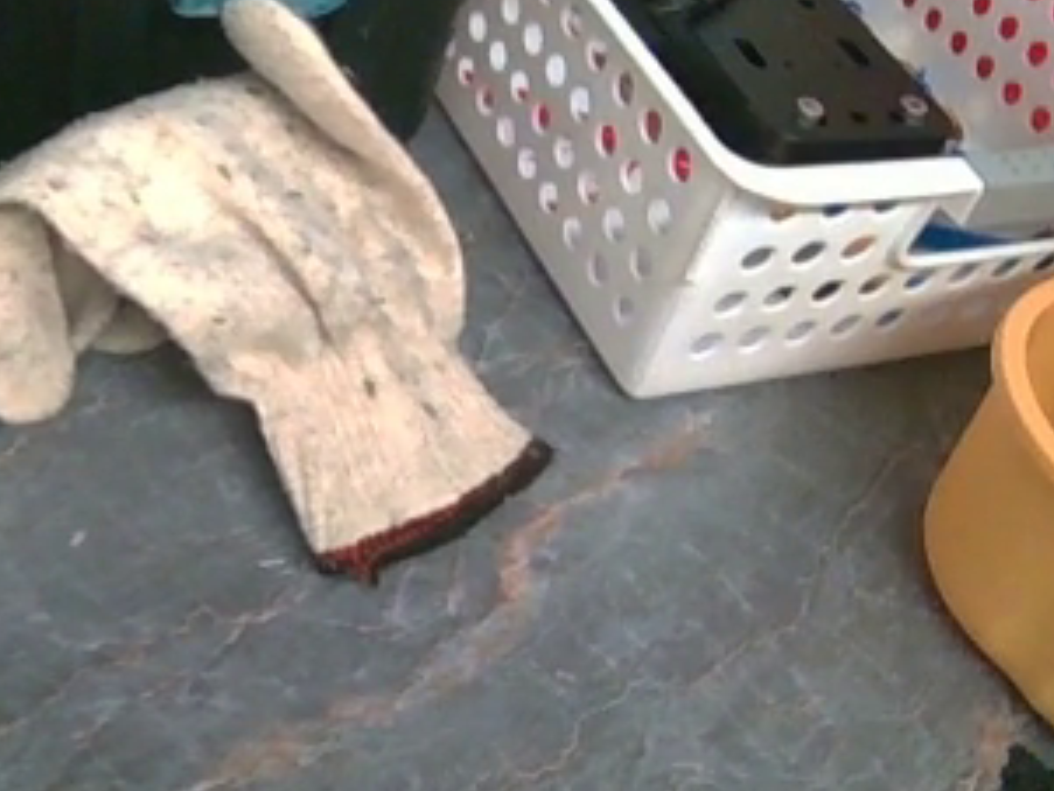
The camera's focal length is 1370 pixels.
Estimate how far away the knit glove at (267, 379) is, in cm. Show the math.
True size ~ 12.2 cm
Endpoints: (81, 121), (397, 558)
Size in pixels = sqrt((397 - 81)**2 + (558 - 121)**2) = 539 px
Distance from the camera = focal length * true size / size in pixels = 1370 * 12.2 / 539 = 31.0 cm
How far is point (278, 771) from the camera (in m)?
0.273
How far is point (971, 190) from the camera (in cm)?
30.5
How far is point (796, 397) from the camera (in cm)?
37.1
